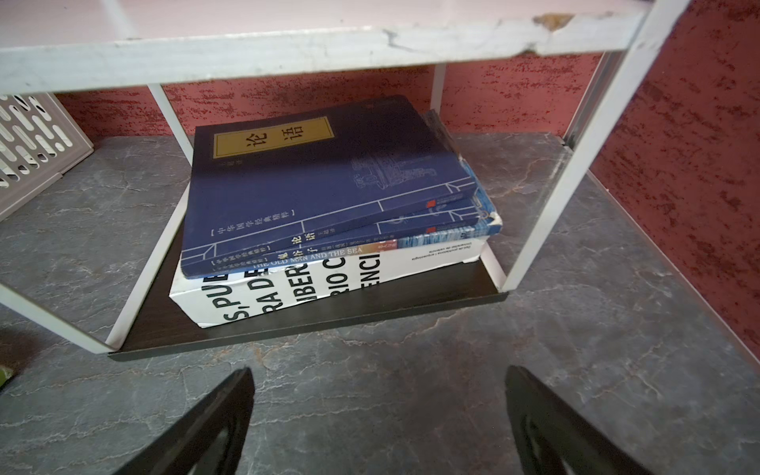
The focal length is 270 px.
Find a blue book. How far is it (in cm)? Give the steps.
Location: (297, 179)
Opposite edges: (188, 204), (432, 133)
Apparent size = √((432 − 188)² + (204 − 133)²) = 254 px
True size ≈ 18.2 cm
Distance from the camera = focal length × true size / apparent size = 270 × 18.2 / 254 = 19.3 cm
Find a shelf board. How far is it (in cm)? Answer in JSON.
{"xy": [141, 42], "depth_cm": 7.6}
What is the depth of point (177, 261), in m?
0.233
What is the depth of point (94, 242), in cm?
26.6
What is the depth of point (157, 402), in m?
0.171
